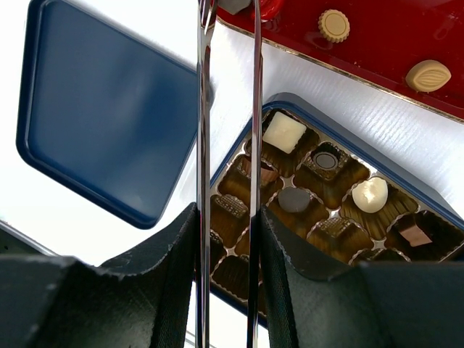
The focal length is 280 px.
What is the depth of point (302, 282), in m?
0.045
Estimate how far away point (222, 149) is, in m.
0.271
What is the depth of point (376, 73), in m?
0.214
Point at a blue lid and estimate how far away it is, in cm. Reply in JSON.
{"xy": [106, 117], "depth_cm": 28.7}
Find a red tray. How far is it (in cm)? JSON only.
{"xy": [395, 34], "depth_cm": 20.3}
